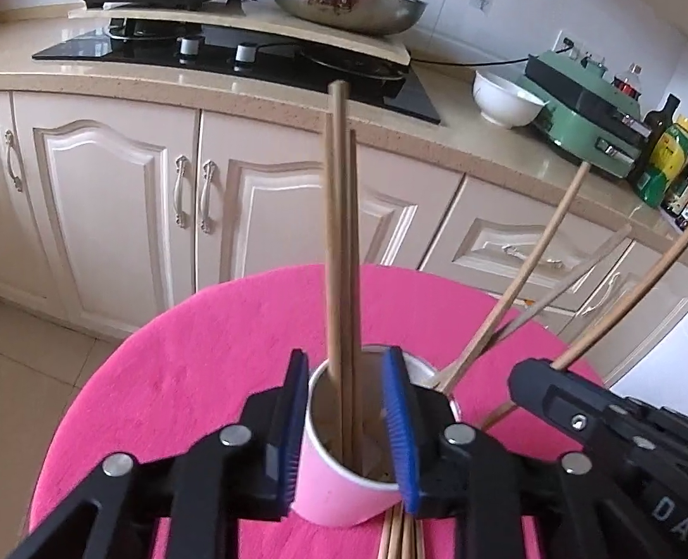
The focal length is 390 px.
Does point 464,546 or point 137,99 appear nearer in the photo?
point 464,546

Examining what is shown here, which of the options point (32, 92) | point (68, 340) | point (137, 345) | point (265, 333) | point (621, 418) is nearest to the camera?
point (621, 418)

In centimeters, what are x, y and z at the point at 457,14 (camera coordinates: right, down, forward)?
(29.2, -67.2, 79.8)

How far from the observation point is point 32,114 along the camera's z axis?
1.524 ft

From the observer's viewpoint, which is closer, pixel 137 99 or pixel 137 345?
pixel 137 345

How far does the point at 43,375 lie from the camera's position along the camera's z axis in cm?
80.3

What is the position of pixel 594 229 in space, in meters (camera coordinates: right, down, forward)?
(0.444, -0.084, 0.585)

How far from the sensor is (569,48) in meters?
0.798

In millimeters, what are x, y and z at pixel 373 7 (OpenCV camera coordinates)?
(49, -442, 521)

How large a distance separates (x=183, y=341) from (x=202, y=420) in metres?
0.069

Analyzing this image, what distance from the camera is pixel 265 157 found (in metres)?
0.536

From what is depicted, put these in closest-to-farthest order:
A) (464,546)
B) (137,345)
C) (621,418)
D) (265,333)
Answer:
1. (464,546)
2. (621,418)
3. (137,345)
4. (265,333)

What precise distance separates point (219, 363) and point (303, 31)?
1.672ft

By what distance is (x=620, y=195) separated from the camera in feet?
2.090

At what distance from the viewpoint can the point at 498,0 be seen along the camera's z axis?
0.756 metres

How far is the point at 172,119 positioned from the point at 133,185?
15.2 cm

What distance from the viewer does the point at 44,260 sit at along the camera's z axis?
2.337 ft

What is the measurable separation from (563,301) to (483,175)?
0.363 metres

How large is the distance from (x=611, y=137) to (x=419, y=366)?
2.226 feet

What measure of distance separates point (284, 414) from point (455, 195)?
1.759 feet

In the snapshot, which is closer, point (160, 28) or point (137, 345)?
point (137, 345)

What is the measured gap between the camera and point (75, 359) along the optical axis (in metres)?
0.872

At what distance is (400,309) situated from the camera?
0.373m
